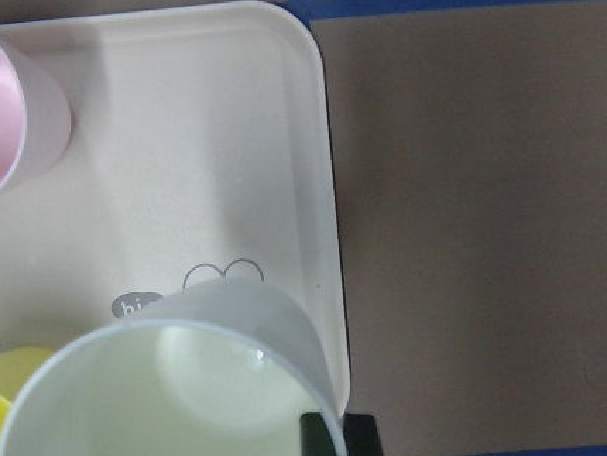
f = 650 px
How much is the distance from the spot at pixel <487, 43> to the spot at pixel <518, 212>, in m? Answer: That's roughly 0.090 meters.
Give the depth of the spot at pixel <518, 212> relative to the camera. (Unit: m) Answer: It's about 0.349 meters away.
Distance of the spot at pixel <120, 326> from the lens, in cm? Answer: I'd estimate 16.3 centimeters.
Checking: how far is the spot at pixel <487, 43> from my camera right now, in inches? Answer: Maybe 13.2 inches.
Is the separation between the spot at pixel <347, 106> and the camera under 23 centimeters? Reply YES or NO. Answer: NO.
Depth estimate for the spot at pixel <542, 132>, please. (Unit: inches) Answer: 13.5 inches.
